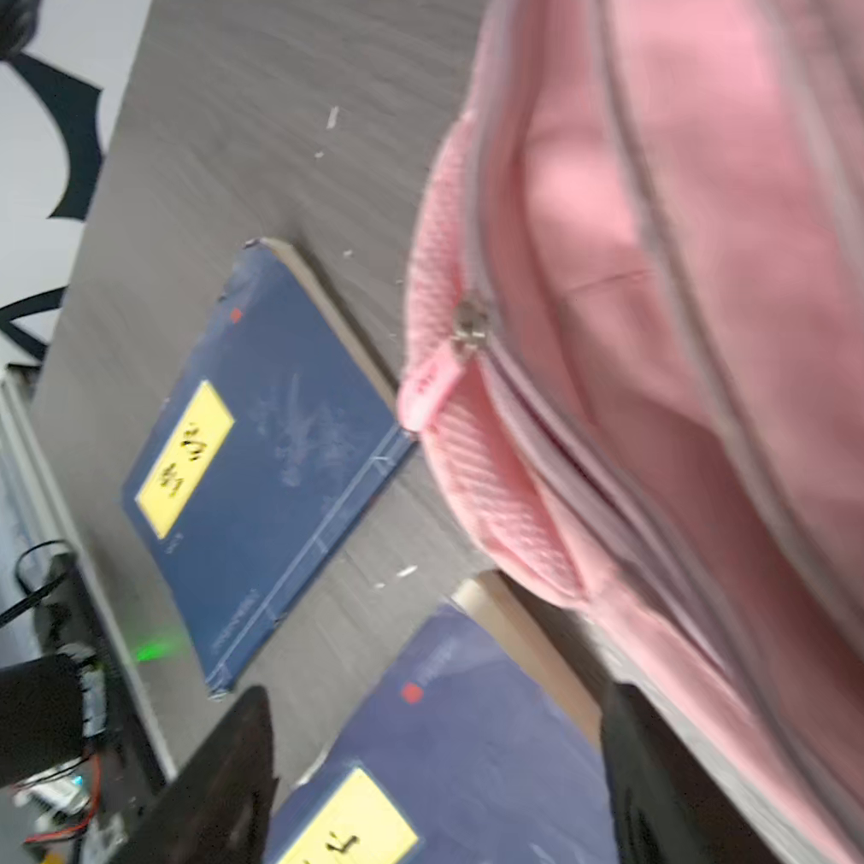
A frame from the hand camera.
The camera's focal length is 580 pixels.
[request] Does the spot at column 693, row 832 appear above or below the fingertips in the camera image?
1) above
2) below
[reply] 2
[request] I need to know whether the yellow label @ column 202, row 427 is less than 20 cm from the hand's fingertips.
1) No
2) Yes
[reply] 1
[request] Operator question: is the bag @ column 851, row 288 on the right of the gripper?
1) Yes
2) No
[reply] 1
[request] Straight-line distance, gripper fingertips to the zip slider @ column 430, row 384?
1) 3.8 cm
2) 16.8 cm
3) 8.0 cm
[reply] 3
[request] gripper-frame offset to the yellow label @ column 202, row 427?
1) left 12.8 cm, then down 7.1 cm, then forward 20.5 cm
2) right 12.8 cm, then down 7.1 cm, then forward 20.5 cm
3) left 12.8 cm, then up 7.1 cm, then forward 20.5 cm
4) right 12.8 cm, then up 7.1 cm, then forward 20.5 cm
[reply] 1
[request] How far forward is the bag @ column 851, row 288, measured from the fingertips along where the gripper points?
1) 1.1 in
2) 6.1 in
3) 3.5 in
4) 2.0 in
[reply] 4
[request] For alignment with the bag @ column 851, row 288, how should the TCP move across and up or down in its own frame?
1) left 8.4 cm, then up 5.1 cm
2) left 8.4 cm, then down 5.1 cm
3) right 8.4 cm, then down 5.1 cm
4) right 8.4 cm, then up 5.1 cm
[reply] 4
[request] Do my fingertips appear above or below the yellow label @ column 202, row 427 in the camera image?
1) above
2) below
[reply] 2
